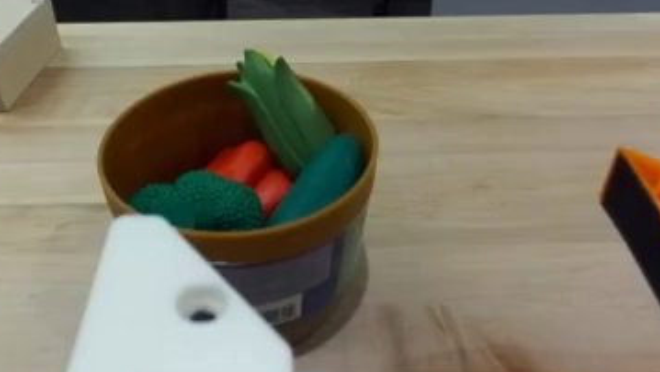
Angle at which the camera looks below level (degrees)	40
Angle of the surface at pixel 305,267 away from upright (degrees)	4
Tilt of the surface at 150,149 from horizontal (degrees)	84
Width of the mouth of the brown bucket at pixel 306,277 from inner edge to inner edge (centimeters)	13.0
